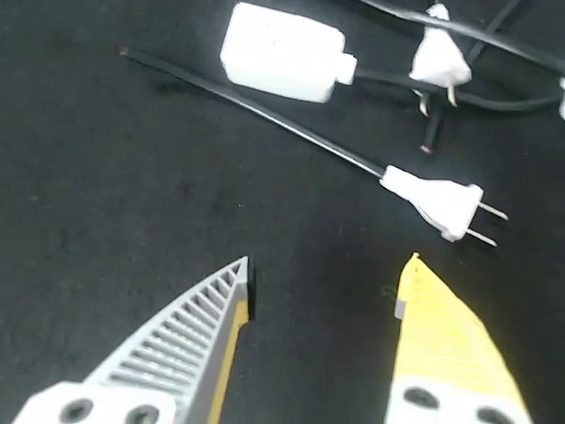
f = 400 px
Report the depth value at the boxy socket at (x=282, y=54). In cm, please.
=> About 17.2 cm.
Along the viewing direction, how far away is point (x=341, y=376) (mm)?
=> About 170 mm.
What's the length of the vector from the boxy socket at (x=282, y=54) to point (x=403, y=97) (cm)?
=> About 6.0 cm.
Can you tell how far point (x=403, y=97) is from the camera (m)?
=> About 0.188 m.
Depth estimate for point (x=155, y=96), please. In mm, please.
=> About 192 mm.
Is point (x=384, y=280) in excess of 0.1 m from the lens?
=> Yep.
